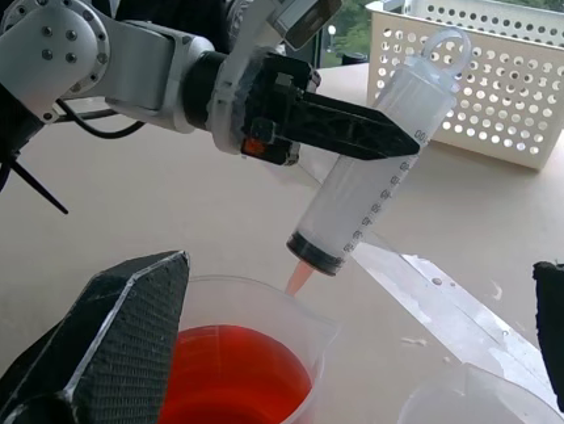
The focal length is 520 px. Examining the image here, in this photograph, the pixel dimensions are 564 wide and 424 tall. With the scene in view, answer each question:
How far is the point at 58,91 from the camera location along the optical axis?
288 millimetres

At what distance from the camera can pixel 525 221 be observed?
456mm

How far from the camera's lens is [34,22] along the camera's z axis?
10.81 inches

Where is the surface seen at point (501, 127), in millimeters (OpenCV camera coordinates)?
(230, -87, 542)

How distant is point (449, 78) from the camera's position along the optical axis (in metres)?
0.26

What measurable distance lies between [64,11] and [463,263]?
31.2 centimetres

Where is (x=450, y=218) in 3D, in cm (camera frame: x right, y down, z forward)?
(14.8, 0.6, 45.2)

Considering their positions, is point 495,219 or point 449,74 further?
point 495,219

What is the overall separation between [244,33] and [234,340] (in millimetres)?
155

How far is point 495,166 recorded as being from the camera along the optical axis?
1.790 feet

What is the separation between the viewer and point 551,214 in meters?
0.47

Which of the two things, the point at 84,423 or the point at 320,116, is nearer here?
the point at 84,423

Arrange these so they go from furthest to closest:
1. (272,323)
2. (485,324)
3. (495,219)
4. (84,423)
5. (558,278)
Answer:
(495,219)
(485,324)
(272,323)
(558,278)
(84,423)

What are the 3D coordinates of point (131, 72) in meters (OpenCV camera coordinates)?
(-0.081, -0.075, 0.298)

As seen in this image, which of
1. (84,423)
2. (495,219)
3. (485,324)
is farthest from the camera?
(495,219)

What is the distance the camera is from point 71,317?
0.07 meters

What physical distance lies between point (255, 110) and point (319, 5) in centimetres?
6.2

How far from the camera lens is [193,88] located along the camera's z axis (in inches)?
11.51

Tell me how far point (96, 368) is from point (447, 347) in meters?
0.30

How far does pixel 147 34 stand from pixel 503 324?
284 millimetres

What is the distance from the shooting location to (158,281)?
8.8 centimetres

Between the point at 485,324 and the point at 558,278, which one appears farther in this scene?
the point at 485,324

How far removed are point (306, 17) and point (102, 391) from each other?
24.4 centimetres
